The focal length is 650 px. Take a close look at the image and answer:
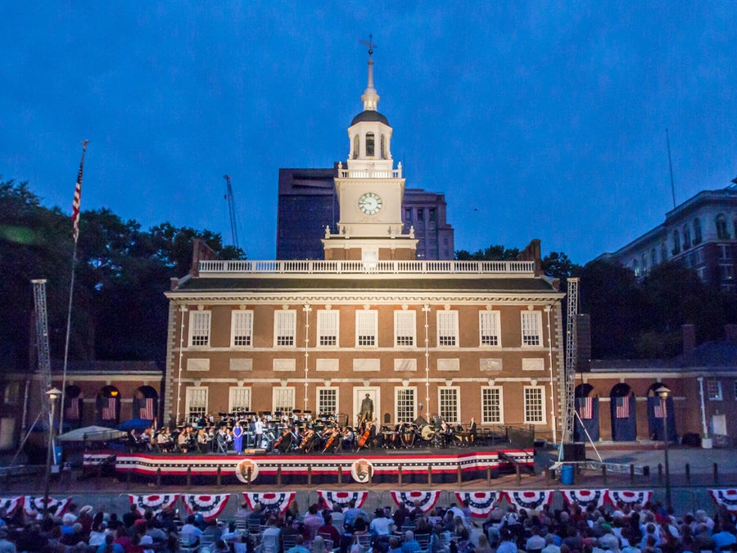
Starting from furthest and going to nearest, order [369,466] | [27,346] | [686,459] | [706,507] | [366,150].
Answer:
[366,150] → [27,346] → [686,459] → [369,466] → [706,507]

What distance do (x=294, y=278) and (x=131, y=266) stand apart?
22.5 meters

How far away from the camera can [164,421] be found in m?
35.4

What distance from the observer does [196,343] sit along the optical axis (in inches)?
1426

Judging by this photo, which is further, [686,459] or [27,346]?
[27,346]

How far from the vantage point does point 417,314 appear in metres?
36.8

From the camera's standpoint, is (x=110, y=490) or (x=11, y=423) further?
(x=11, y=423)

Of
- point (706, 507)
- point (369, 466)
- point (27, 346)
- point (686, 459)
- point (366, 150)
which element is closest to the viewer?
point (706, 507)

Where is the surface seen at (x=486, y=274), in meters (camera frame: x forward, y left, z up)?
(39.66, -7.13, 0.10)

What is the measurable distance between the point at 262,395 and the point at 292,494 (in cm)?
1836

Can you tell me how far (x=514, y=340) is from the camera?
36.7 metres

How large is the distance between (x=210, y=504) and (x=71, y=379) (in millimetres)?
24184

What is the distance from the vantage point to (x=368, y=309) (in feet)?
120

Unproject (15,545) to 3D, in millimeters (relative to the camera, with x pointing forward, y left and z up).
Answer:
(11803, 6442, -4898)

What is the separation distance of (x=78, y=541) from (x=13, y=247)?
69.0ft

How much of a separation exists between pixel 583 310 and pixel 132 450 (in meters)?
45.6

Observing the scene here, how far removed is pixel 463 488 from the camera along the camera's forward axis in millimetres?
24348

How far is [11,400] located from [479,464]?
90.2 feet

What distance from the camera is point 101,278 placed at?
5243cm

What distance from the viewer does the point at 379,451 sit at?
27243mm

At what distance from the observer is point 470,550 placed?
11996 mm

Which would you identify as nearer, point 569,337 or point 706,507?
point 706,507

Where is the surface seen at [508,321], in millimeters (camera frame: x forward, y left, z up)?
(36925, -7881, -2543)
